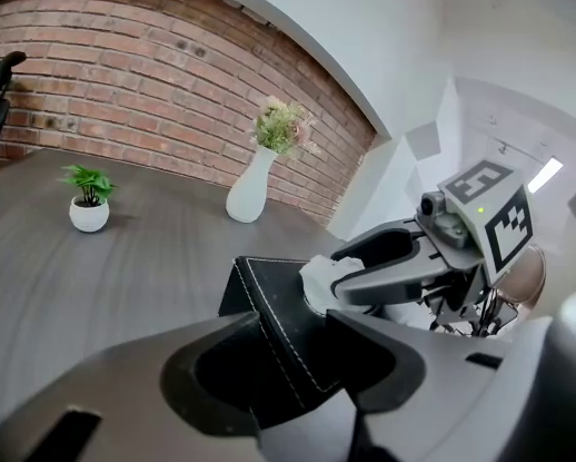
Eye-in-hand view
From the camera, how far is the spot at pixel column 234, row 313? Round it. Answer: 0.14m
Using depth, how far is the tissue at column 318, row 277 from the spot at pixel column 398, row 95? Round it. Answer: 1.20m
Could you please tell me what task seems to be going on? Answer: Two grippers seem to be handling a black box with white stitching, with one of them pulling at a white, tissue-like material.
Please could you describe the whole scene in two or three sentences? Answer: A dark, wood-grained table stands by a red brick wall, with a small green plant in a white pot and a white vase of pale flowers on it. In the foreground, a gripper's dark jaws are around a black box with white stitching, while a second gripper bearing black-and-white square markers holds something white and soft at the box. White walls and a bright ceiling light can be seen on the right.
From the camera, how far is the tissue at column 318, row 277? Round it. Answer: 0.14m
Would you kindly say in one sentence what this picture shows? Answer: A wrist camera's view shows two robotic grippers at a black stitched box on a dark table, with a potted plant and a vase of flowers behind it.
